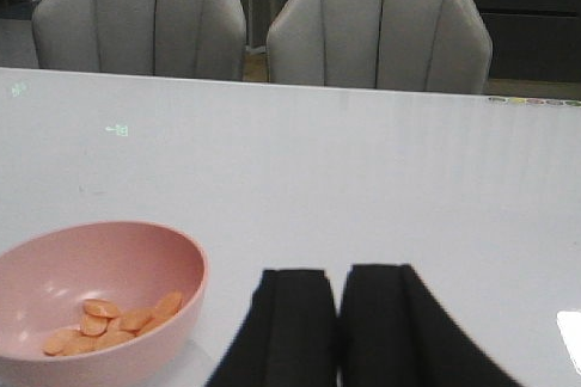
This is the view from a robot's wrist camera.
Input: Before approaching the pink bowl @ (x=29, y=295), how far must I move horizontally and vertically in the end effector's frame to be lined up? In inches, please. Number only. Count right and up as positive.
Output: -7.1, -5.3
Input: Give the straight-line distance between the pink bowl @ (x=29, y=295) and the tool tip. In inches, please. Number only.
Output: 11.9
